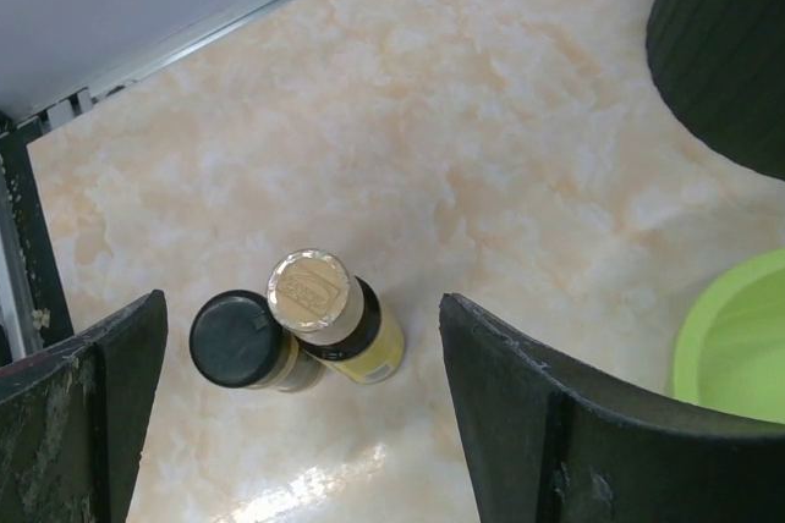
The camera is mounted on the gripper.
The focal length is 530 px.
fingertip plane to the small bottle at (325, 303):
0.4 in
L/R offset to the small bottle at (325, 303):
Right by 0.3 in
